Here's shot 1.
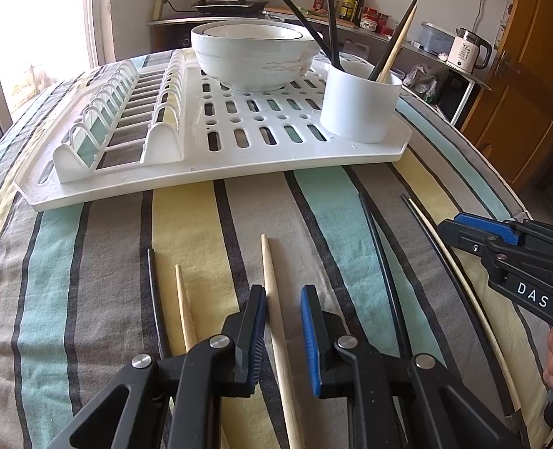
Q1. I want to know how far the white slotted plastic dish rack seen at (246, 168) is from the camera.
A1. Roughly 16.9 cm.

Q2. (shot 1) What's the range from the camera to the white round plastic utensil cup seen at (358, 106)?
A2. Roughly 18.7 cm from the viewpoint.

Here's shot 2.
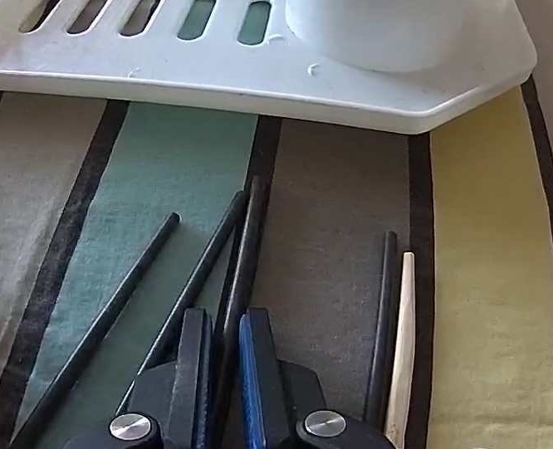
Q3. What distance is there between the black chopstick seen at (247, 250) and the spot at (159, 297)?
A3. Approximately 2.8 cm.

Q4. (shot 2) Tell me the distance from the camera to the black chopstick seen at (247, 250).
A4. I'd estimate 14.2 cm.

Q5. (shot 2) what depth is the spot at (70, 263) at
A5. I'd say 13.6 cm.

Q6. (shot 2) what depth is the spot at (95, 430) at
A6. Roughly 7.5 cm.

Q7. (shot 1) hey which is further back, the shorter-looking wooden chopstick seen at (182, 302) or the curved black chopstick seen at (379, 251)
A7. The curved black chopstick is the more distant one.

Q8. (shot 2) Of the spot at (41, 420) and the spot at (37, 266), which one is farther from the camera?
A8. It would be the spot at (37, 266).

